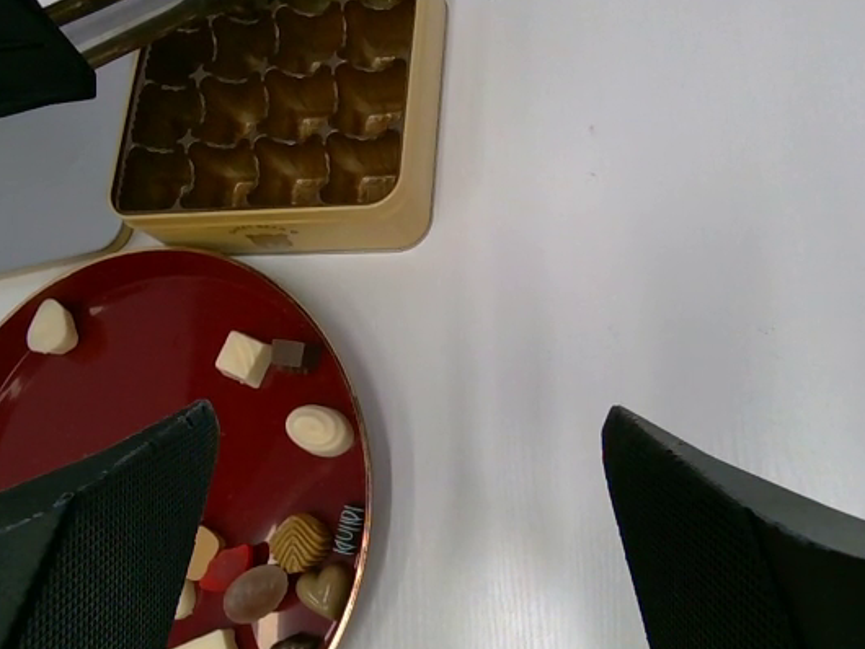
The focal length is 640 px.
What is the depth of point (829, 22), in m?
0.344
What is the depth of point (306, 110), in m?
0.392
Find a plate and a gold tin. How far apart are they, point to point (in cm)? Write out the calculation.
Plate: pixel (22, 413), depth ≈ 41.5 cm
Gold tin: pixel (279, 132), depth ≈ 38.8 cm
Gap across the image ≈ 24.7 cm
Depth gap = 41.5 - 38.8 = 2.7 cm
Total distance = √(gap across the image² + depth gap²) = √(24.7² + 2.7²) = 24.8 cm
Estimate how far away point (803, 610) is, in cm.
7.2
